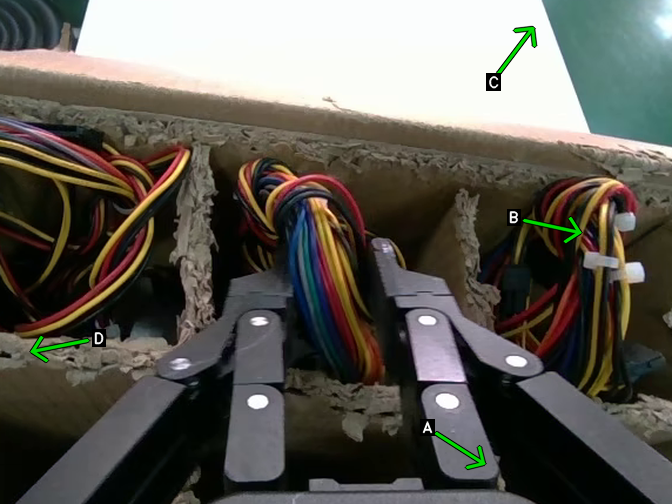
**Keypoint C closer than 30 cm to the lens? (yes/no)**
No

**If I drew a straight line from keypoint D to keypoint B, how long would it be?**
Roughly 16.9 cm

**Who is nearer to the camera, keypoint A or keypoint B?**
Keypoint A

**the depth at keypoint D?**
Roughly 13.6 cm

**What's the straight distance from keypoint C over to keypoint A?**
Roughly 75.1 cm

